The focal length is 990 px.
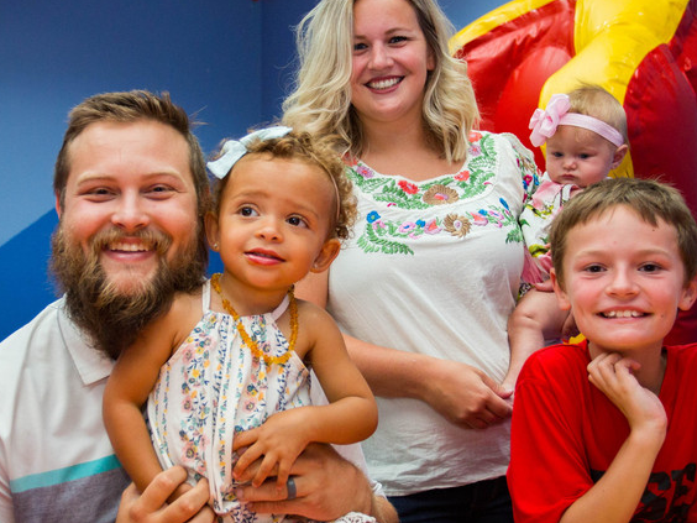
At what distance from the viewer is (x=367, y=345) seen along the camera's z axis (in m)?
1.98

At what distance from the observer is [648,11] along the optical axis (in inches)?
129

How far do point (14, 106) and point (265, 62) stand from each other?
1.94 m

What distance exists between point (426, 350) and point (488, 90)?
1.80 metres

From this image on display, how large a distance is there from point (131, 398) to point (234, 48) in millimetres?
6519

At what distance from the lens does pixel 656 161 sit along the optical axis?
3.09 m

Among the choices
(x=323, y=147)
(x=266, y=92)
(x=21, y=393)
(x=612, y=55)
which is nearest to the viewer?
(x=21, y=393)

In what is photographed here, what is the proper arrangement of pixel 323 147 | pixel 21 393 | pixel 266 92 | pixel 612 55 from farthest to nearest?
pixel 266 92, pixel 612 55, pixel 323 147, pixel 21 393

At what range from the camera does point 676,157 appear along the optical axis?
3135 millimetres

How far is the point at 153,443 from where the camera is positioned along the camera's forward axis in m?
1.48

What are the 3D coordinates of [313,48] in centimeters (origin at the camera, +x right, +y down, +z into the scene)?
(-8, -47, 219)

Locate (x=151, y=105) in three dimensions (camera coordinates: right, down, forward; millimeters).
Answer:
(-315, -248, 1571)

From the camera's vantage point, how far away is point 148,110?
1.56 meters

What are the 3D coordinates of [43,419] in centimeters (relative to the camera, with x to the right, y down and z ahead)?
(-44, 23, 143)

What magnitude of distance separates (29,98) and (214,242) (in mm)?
5794

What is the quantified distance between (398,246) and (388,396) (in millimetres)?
299

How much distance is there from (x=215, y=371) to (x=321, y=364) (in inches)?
9.0

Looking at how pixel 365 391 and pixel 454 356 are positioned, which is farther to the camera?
pixel 454 356

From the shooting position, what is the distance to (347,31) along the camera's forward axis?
212 cm

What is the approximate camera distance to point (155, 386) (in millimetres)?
1523

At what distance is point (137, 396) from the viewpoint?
1486mm

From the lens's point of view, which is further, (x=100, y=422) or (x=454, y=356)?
(x=454, y=356)
